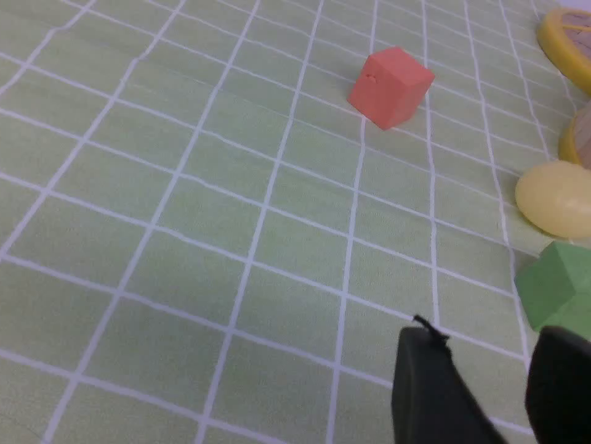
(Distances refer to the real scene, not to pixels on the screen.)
Operator: distance from point column 160, row 264 to point column 285, row 285?
Robot: 2.2 inches
Operator: distance from point column 281, row 110 to point column 490, row 156?
Robot: 6.3 inches
Operator: distance from point column 477, row 127 to point column 69, row 47?
Robot: 11.4 inches
Operator: How much further from the camera does point column 477, row 127 appear to be than point column 69, row 47?
Robot: 4.3 inches
Operator: Point column 160, row 264 closer than point column 490, row 156?
Robot: Yep
Operator: Say which is nearer to the lens: point column 281, row 110 or point column 285, row 285.
Robot: Point column 285, row 285
